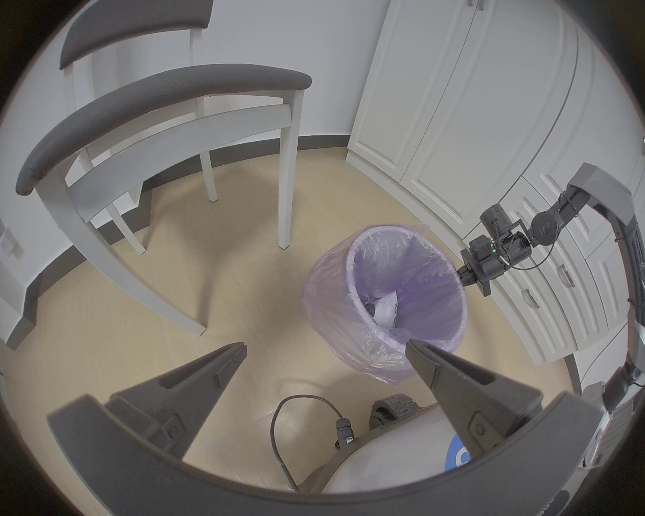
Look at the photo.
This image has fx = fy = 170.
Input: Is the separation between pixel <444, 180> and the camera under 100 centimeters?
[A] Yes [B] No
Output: A
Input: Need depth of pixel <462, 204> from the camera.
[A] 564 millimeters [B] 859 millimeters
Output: A
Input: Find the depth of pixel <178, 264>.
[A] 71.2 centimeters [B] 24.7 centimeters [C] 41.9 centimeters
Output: C
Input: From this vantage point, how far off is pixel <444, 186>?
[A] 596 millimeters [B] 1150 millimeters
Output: A
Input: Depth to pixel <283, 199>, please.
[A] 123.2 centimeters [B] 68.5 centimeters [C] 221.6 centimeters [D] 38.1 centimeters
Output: D
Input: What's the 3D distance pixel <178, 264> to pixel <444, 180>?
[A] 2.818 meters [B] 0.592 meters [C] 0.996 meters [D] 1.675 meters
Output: C
